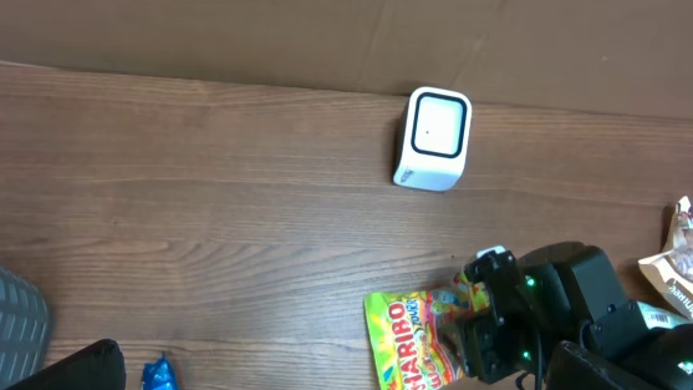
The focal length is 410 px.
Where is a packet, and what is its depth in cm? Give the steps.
Pixel: (419, 368)
Edges: (422, 291), (442, 386)
Span in the image = sqrt((442 - 422)**2 + (386 - 291)**2) = 97 px
Real span ~ 12.0 cm
Distance from the camera = focal length * real span / span in the image = 410 * 12.0 / 97 = 50.7 cm
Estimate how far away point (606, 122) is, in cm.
69.4
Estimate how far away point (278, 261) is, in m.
0.538
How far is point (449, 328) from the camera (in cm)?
49.4
